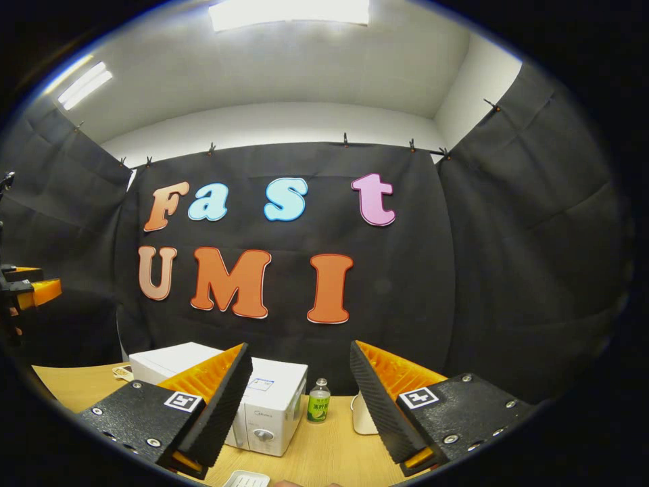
nearest pick (the green bottle at <320, 400>, the microwave at <272, 402>): the microwave
pixel <257, 166> z-depth: 0.98 m
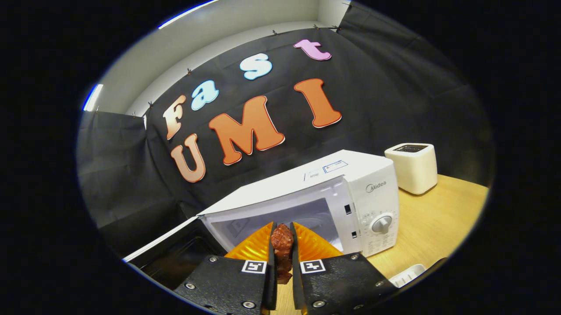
nearest pick (pixel <323, 115>, the microwave oven at <350, 174>): the microwave oven at <350, 174>
pixel <200, 127> z-depth: 0.71 m
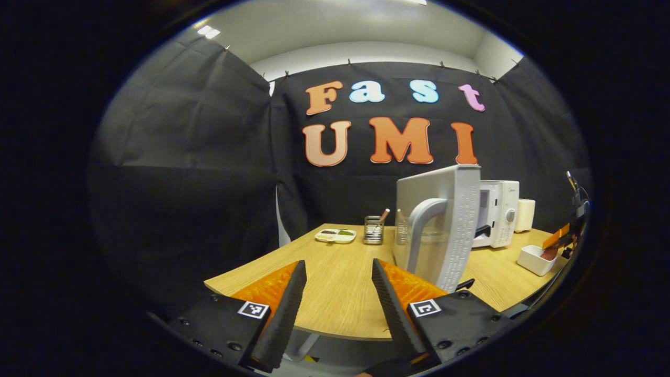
nearest pick (pixel <461, 143>, pixel <280, 275>): pixel <280, 275>
pixel <325, 186> z-depth: 1.01 m
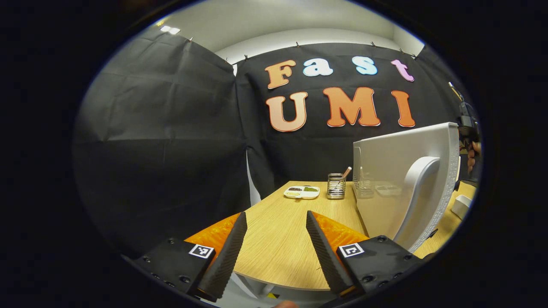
nearest pick (pixel <185, 207>, pixel <276, 244>): pixel <276, 244>
pixel <211, 77> z-depth: 0.78 m
